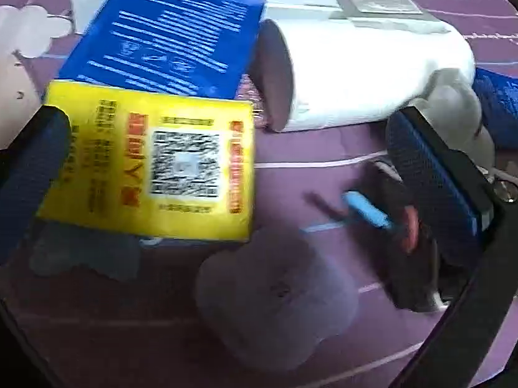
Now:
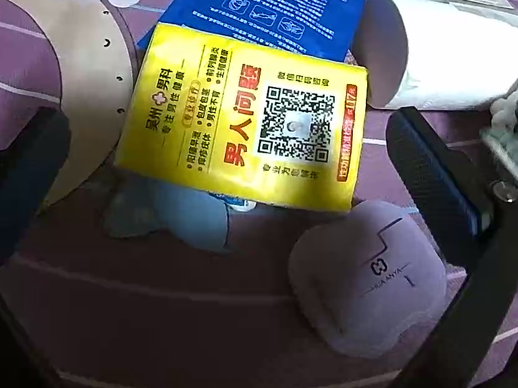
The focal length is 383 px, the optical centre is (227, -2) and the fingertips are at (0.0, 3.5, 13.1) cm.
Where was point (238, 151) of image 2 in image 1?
[133, 193]
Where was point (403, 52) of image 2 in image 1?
[290, 80]
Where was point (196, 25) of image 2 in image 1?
[90, 76]
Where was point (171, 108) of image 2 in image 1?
[70, 159]
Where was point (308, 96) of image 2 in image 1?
[193, 136]
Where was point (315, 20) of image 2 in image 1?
[206, 55]
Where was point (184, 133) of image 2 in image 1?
[84, 181]
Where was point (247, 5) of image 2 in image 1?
[139, 49]
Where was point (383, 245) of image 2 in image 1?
[284, 269]
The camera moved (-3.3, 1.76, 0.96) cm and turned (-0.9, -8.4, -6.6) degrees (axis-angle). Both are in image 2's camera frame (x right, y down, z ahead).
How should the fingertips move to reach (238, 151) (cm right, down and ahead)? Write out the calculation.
Same point in image 1: (133, 193)
Lens distortion: too large to triangulate
Estimated depth ≈ 14.7 cm
Right of the camera ≈ 0.4 cm
Down from the camera ≈ 6.2 cm
Offset = (right, down, depth) - fingertips = (0.4, 6.2, 14.7) - (0.0, 3.5, 13.1) = (0.4, 2.7, 1.6) cm
Would the fingertips close on that exact spot? no
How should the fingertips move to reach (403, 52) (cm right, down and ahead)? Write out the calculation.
Same point in image 1: (290, 80)
Lens distortion: too large to triangulate
Estimated depth ≈ 18.0 cm
Right of the camera ≈ 9.0 cm
Down from the camera ≈ 2.8 cm
Offset = (right, down, depth) - fingertips = (9.0, 2.8, 18.0) - (0.0, 3.5, 13.1) = (9.0, -0.7, 4.9) cm
Would the fingertips close on that exact spot? no
